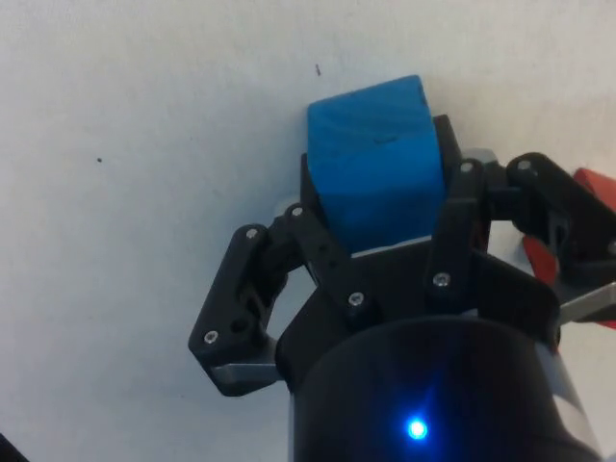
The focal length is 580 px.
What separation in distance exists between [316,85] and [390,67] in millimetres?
32

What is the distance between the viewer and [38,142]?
0.901 feet

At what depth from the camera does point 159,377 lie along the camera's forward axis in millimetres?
390

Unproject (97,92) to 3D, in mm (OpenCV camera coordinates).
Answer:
(-93, -65, 257)

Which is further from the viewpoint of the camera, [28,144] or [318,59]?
[28,144]

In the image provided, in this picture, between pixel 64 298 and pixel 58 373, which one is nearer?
pixel 64 298

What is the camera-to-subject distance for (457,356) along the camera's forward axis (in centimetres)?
11.2

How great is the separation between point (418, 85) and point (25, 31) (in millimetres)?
162

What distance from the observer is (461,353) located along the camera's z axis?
0.113 metres

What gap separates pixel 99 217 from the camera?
0.303 metres

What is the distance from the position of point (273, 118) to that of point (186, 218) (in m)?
0.075

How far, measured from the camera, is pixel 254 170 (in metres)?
0.281

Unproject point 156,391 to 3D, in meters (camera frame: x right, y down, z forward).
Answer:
(-0.104, 0.102, 0.400)

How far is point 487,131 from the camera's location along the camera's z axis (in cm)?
26.5

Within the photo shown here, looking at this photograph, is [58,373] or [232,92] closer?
[232,92]

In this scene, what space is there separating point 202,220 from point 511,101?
0.520 feet

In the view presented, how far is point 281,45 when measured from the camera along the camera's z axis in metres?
0.242
